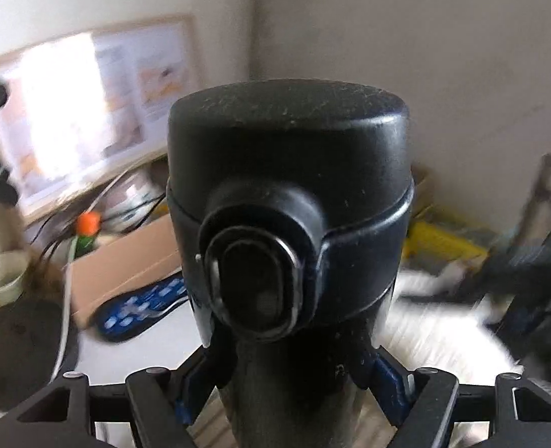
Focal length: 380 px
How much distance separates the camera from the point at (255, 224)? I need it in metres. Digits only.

0.066

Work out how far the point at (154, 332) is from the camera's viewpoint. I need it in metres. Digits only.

0.424

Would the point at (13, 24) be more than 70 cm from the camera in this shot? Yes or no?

no

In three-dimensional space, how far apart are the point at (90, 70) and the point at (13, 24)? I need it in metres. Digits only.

0.143

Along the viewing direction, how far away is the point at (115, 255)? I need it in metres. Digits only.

0.424

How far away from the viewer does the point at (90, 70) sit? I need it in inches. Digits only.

18.4

